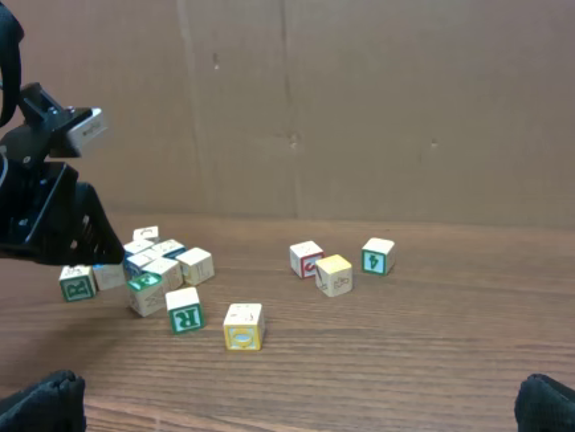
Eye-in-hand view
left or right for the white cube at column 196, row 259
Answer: Hmm, left.
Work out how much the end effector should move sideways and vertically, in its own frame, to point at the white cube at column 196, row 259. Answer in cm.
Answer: It's 13.2 cm left and 15.3 cm down.
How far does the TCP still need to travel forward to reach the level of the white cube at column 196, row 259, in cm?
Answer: The white cube at column 196, row 259: 35.7 cm.
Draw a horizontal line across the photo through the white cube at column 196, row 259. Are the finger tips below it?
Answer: Yes.
